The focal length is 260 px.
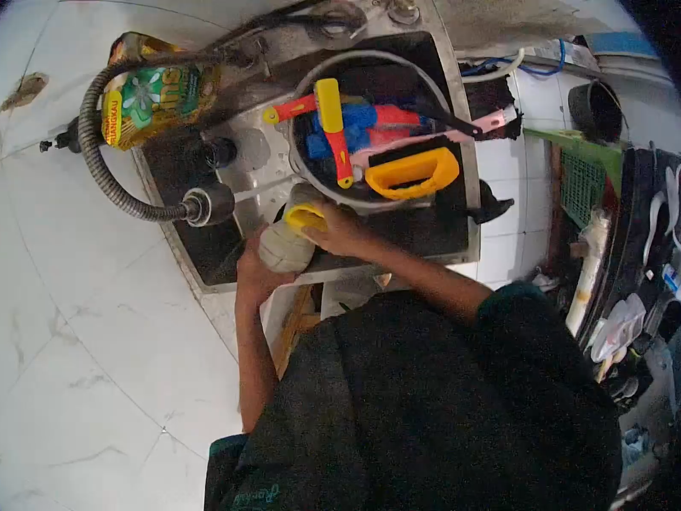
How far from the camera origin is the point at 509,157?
96.6cm

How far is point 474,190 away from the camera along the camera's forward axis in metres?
0.359

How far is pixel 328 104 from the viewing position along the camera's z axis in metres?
0.282

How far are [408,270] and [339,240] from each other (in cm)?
11.7

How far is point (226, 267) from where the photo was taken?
583mm

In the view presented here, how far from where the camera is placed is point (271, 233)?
47.1cm

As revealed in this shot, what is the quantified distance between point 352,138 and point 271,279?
0.836 feet

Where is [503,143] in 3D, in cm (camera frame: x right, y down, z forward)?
(74.3, -50.1, 93.3)

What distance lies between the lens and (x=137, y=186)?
0.421m

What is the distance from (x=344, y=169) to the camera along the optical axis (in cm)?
33.1

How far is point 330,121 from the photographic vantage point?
0.296m

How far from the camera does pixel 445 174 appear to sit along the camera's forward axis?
0.269 meters

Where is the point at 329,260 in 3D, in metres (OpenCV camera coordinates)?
(-0.022, 0.011, 0.514)

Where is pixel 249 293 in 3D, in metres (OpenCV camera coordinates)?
(-0.143, 0.060, 0.390)
